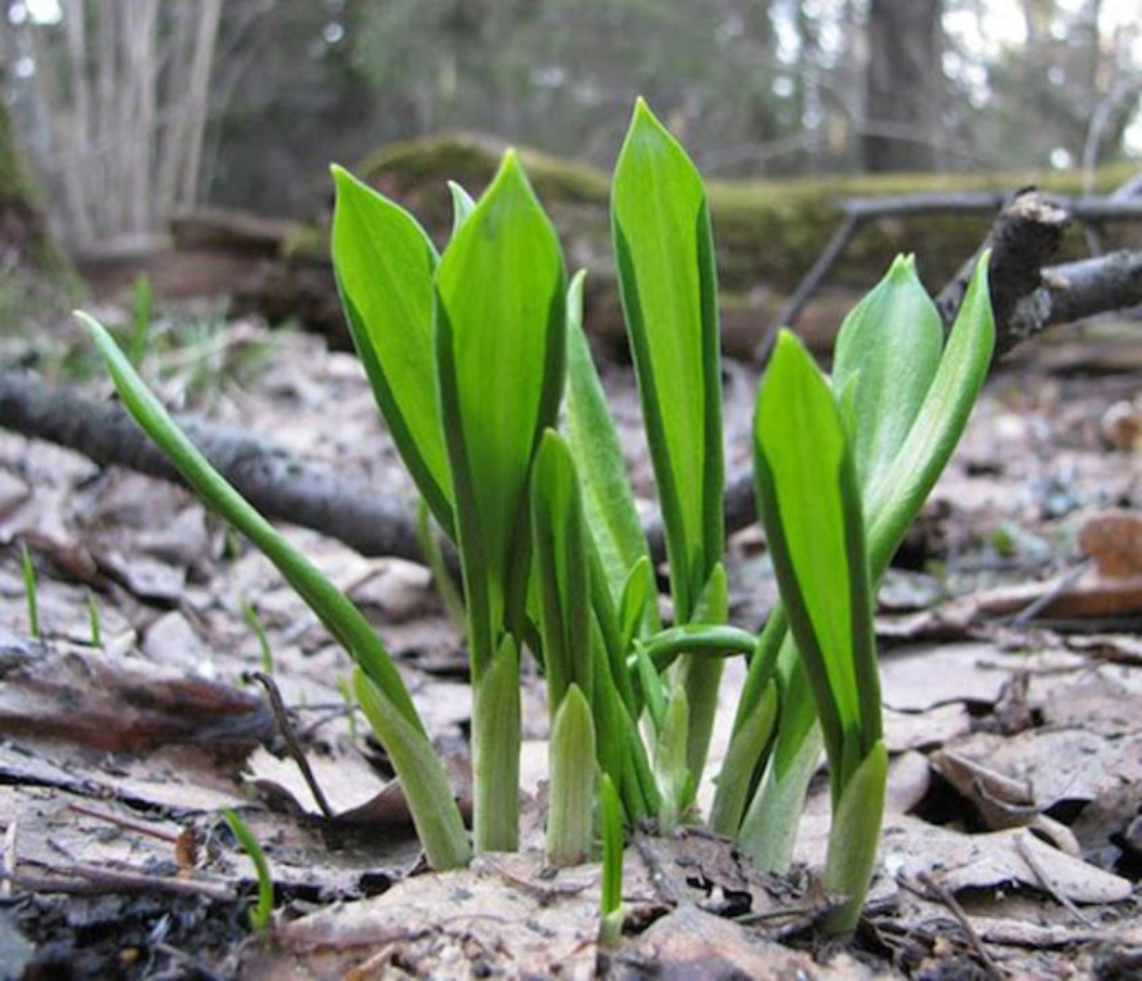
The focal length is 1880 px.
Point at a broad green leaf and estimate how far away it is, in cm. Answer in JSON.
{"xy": [325, 606], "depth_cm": 34.8}
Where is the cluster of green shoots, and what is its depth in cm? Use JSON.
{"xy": [584, 527], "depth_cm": 34.5}
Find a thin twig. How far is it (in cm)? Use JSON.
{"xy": [292, 742], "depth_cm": 38.5}
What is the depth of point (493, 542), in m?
0.347
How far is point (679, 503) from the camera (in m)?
0.391
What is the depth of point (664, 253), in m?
0.373
